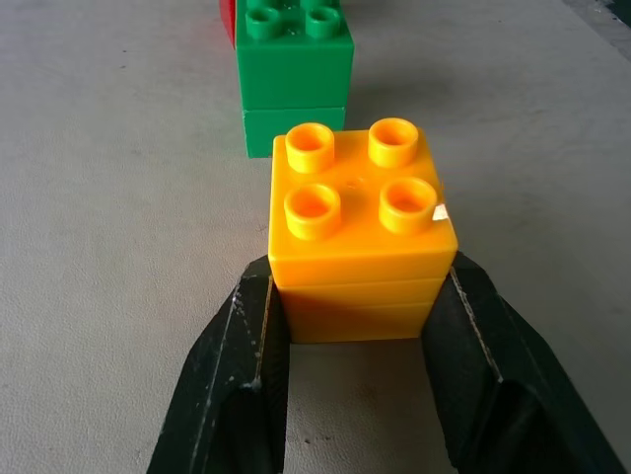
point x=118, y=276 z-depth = 10.2 centimeters
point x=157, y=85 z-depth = 15.3 centimeters
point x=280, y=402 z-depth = 7.4 centimeters
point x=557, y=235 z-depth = 11.0 centimeters
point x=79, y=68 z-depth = 15.9 centimeters
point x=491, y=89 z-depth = 15.4 centimeters
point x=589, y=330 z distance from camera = 9.2 centimeters
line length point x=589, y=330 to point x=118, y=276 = 11.8 centimeters
